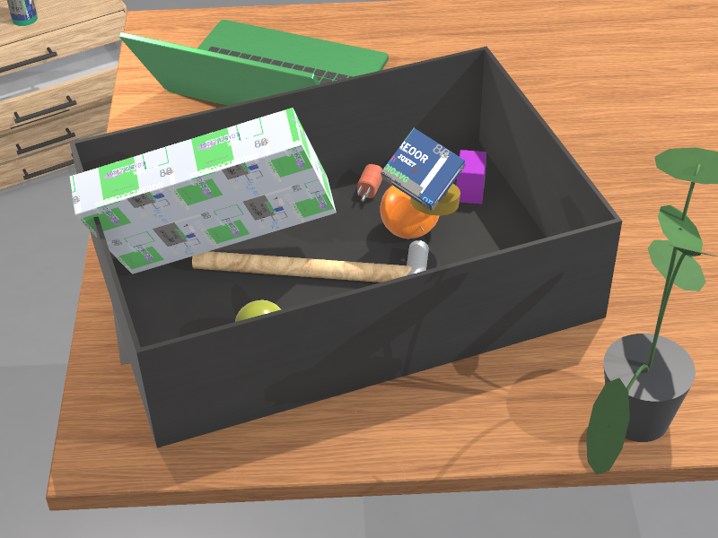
The depth offset of the block at (472, 177) relative to the spot at (260, 458) is 28 cm.
The laptop at (247, 74) sits 182 cm from the camera.
How much farther the spot at (35, 410) is than the spot at (360, 167) from the camera: 82 cm.
